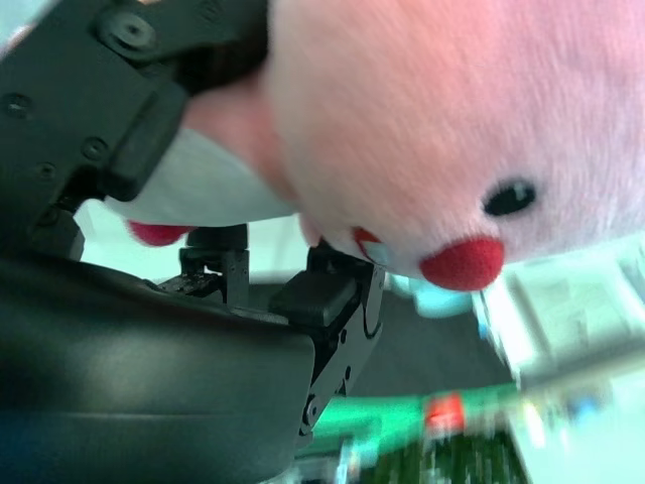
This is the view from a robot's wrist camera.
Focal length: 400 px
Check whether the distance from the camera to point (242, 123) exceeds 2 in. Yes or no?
Yes.
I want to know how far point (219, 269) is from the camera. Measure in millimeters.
Around 128 mm.
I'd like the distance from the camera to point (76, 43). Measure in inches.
Close to 2.3 in.
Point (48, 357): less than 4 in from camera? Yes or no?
Yes.
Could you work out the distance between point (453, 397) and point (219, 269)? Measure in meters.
Looks like 0.871 m.
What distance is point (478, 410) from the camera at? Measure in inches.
Looks like 36.9 in.
